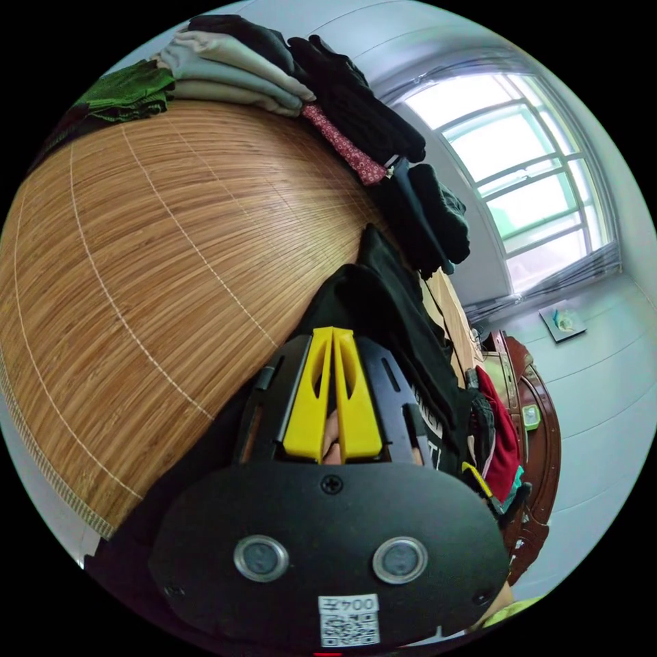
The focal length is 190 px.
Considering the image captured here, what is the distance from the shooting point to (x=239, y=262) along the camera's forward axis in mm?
165

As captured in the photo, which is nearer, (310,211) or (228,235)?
(228,235)

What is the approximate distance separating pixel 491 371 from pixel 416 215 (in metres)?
2.02

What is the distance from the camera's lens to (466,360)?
1069 mm

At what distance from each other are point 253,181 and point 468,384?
1173 mm

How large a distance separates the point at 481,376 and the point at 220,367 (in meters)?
1.31

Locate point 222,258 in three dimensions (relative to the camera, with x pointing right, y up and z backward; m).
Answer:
(-0.100, 0.071, -0.153)

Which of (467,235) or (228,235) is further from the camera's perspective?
(467,235)

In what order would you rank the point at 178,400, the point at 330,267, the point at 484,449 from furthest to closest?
the point at 484,449, the point at 330,267, the point at 178,400

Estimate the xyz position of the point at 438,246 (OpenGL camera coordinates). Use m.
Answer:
(0.347, 0.289, -0.533)

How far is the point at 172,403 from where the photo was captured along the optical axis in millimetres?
98

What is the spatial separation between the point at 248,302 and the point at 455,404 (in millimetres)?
624

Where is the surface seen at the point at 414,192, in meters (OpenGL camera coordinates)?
(0.256, 0.442, -0.468)

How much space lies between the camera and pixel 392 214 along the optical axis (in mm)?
550

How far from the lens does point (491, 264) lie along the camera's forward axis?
1872mm

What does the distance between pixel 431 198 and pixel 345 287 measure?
19.65 inches

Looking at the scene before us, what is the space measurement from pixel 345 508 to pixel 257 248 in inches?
8.60

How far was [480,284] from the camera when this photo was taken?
6.982 feet

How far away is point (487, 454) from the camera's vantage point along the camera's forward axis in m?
0.60

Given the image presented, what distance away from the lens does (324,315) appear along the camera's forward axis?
219mm

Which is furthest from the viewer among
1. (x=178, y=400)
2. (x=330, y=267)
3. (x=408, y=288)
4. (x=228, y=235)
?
(x=408, y=288)

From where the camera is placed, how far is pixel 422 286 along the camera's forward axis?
0.65 meters

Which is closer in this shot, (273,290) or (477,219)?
(273,290)
